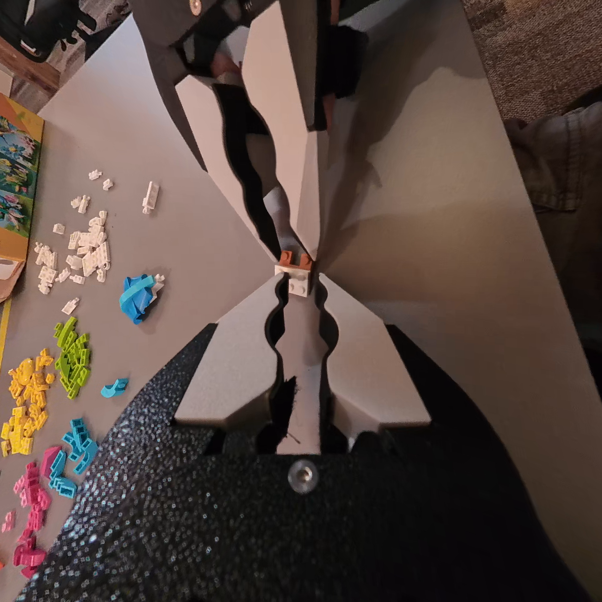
How far from the camera would you say pixel 536,453 is?
(A) 96.6 cm
(B) 10.1 cm
(C) 45.5 cm
(D) 21.4 cm
B
Taking 4.8 cm as the threshold, is pixel 323,330 beyond it from the camera?
(A) No
(B) Yes
B
Where along the depth axis is pixel 547,503, counting from the camera?
(A) 2.1 cm
(B) 4.6 cm
(C) 9.7 cm
C
What's the distance from my viewpoint to pixel 410,220?
(A) 6.5 cm
(B) 13.7 cm
(C) 3.1 cm
B
At what distance from the camera does pixel 561,57 appear?
(A) 69.3 cm
(B) 41.1 cm
A
How far back from the lens is pixel 80,25?
(A) 396.6 cm
(B) 210.0 cm
B
How far away does pixel 107,88 sit from the point where this was shot?
(A) 33.6 cm
(B) 50.4 cm
(C) 22.4 cm
A
Could you tell me how far apart pixel 561,57 and pixel 323,330 really are?
(A) 366.7 cm
(B) 114.1 cm
(C) 204.6 cm
B
